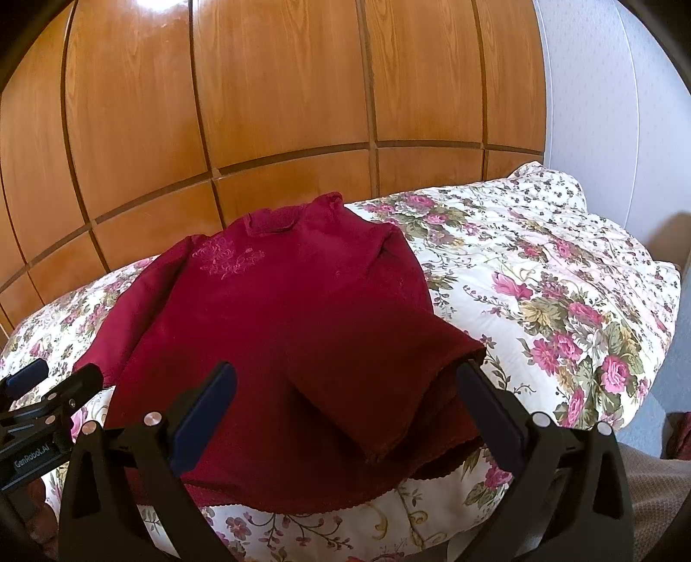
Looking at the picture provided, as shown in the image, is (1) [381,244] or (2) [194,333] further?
(1) [381,244]

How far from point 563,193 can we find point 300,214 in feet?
2.635

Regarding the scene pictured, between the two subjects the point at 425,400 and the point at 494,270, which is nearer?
the point at 425,400

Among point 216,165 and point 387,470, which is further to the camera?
point 216,165

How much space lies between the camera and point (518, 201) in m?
0.608

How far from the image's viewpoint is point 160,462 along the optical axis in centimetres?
4.4

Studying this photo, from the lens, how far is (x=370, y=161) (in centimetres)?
61.6

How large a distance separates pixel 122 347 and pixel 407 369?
1.082 feet

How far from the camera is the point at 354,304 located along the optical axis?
8.08 inches

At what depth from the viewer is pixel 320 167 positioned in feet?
1.934

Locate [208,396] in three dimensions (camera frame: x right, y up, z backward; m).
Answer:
(-0.048, -0.038, -0.079)

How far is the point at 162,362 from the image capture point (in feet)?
0.768

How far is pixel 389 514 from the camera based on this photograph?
0.451 feet

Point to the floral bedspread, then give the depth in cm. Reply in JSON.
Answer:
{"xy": [539, 294], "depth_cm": 29.2}

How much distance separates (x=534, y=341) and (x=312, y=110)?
1.990 feet

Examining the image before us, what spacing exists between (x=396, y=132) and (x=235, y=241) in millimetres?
478

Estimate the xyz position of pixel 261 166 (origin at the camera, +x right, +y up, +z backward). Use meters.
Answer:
(-0.193, 0.281, -0.545)

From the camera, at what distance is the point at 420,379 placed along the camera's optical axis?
133 millimetres
